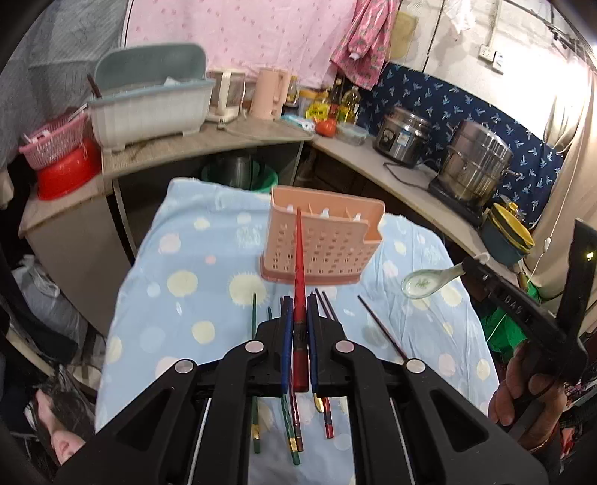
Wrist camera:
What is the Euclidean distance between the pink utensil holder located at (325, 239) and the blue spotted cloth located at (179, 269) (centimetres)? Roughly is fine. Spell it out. twenty-five centimetres
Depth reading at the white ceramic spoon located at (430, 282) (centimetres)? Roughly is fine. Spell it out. twenty-four centimetres
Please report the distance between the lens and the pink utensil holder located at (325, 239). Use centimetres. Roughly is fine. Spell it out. thirty-three centimetres
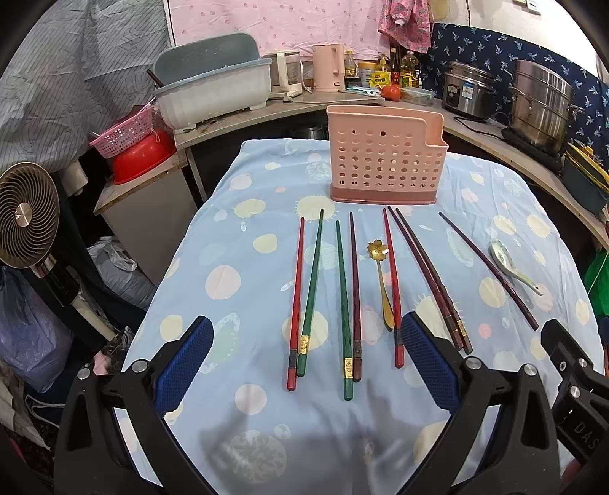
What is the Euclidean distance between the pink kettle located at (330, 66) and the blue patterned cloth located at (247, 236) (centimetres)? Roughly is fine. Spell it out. ninety-four centimetres
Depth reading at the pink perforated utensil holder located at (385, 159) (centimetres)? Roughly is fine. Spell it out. thirty-one centimetres
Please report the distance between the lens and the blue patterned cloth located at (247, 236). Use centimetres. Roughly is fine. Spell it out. thirty-three centimetres
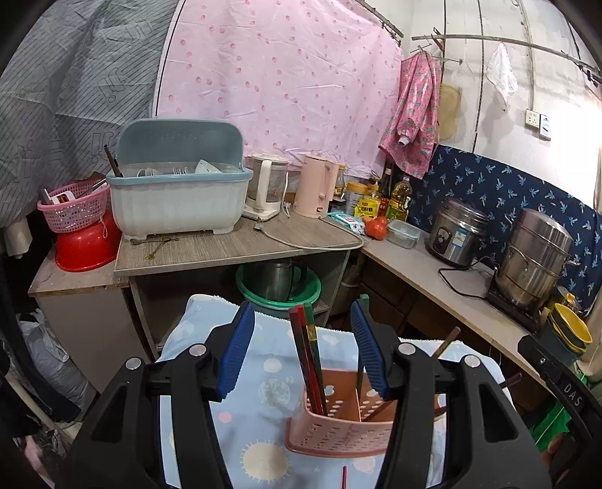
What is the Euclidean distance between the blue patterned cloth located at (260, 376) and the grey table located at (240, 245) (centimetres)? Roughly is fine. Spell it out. thirty-seven centimetres
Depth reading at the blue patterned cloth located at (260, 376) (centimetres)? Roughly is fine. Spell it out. thirty-three centimetres
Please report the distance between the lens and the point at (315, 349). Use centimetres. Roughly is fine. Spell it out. twenty centimetres
